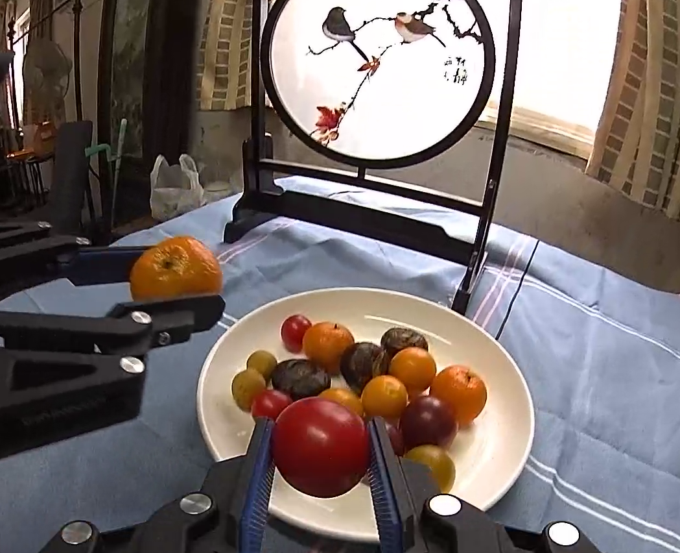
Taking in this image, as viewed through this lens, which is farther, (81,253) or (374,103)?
(374,103)

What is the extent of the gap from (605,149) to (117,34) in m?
1.921

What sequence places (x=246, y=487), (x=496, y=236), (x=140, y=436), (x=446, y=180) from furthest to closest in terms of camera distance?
1. (x=446, y=180)
2. (x=496, y=236)
3. (x=140, y=436)
4. (x=246, y=487)

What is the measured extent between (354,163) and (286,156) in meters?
0.955

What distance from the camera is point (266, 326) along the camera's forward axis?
0.351m

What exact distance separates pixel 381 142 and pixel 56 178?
1.995 meters

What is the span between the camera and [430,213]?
68.2 centimetres

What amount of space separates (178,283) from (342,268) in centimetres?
35.9

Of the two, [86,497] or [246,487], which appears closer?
[246,487]

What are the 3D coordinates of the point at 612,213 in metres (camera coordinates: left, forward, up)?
(-0.746, 0.903, 0.196)

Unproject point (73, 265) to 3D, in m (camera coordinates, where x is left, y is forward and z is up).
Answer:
(0.117, 0.148, 0.009)

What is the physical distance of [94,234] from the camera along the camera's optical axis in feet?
5.689

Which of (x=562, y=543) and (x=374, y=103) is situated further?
(x=374, y=103)

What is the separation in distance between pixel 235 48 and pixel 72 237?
1.221m

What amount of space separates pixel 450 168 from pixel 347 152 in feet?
2.369

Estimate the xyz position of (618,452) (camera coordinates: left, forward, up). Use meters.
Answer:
(-0.250, 0.263, -0.143)

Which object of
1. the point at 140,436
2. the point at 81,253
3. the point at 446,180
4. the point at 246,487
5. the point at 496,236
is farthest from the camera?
the point at 446,180

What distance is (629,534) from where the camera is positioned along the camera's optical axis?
7.50 inches

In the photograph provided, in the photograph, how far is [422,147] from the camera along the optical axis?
46.4cm

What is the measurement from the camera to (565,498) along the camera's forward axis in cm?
22.8

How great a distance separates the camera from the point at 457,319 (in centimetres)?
36.2

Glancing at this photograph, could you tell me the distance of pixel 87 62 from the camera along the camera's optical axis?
1.560m

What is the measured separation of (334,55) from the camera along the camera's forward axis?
1.486ft
